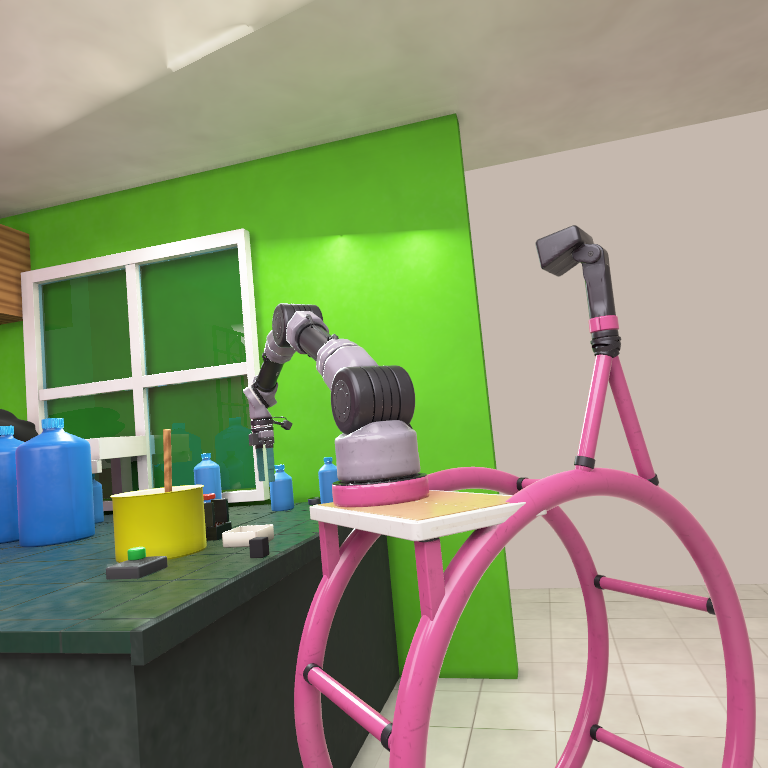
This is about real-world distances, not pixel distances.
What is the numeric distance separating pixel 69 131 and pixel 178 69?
2.323 feet

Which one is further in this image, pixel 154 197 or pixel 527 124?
pixel 154 197

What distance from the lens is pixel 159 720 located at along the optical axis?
1106mm

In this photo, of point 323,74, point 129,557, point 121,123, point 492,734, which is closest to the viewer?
point 129,557

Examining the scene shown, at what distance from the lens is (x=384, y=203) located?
281.5cm

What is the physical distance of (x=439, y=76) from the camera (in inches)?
96.30

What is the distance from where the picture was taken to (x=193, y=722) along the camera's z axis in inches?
47.37

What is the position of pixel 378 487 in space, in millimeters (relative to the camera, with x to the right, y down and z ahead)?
(-9, 178, 1003)

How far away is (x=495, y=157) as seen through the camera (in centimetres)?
324.9

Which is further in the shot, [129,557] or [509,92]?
[509,92]

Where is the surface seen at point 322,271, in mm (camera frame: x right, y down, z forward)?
(-304, -555, 2881)

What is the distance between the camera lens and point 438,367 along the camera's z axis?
2.704 meters

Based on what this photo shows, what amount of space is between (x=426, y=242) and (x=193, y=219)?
4.173 feet

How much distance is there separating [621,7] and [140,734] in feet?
8.613

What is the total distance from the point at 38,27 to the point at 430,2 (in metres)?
1.326

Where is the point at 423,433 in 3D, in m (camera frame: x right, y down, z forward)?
(0.183, 0.229, 2.706)

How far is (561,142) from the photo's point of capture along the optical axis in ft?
10.315

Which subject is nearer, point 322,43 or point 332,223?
point 322,43

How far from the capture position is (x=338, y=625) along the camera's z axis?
2.027 metres

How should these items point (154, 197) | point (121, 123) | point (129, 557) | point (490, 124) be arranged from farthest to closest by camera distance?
point (154, 197)
point (490, 124)
point (121, 123)
point (129, 557)

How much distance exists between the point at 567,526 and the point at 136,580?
3.463 ft

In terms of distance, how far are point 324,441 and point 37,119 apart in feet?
6.132

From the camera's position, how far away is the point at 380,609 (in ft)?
8.230
